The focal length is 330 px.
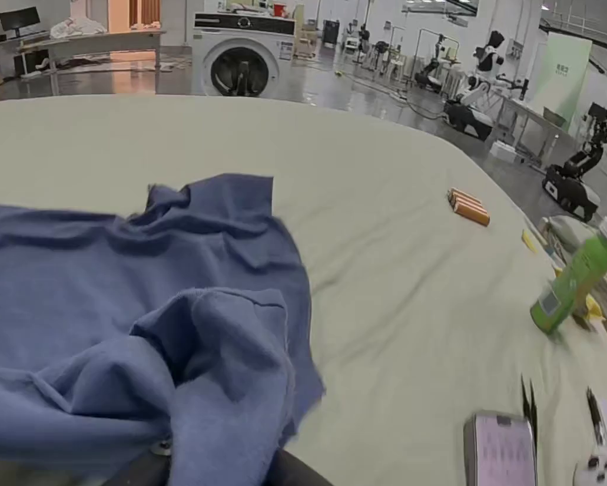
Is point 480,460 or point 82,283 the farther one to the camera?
point 82,283

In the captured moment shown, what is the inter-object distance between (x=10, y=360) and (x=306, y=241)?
1.130ft

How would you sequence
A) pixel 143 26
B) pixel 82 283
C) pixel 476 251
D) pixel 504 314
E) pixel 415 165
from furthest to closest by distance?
pixel 143 26 > pixel 415 165 > pixel 476 251 > pixel 504 314 > pixel 82 283

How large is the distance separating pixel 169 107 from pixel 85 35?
57.62 inches

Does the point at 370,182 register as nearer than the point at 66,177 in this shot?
No

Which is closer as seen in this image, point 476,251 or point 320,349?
point 320,349

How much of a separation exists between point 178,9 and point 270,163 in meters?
6.59

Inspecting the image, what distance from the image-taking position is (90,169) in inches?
18.25

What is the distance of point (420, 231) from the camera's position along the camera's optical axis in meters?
0.50

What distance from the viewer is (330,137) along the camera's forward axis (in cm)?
75.9

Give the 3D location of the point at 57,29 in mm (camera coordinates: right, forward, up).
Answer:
(-1480, 1511, 1498)

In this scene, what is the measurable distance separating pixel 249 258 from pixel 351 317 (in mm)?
118

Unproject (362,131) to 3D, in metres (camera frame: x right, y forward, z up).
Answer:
(0.165, 0.861, 0.292)

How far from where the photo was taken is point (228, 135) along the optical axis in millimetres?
651

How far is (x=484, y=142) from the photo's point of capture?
421.5cm

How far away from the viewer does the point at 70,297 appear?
26.2 centimetres

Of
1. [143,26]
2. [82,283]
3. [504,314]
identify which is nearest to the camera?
[82,283]

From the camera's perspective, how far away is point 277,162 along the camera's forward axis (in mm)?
582

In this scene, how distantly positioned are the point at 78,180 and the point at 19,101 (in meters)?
0.79

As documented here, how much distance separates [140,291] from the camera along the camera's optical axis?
284mm

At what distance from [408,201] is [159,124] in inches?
21.04

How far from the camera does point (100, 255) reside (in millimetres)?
311

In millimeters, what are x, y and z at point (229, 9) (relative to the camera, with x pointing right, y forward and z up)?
(-359, 1713, 1442)
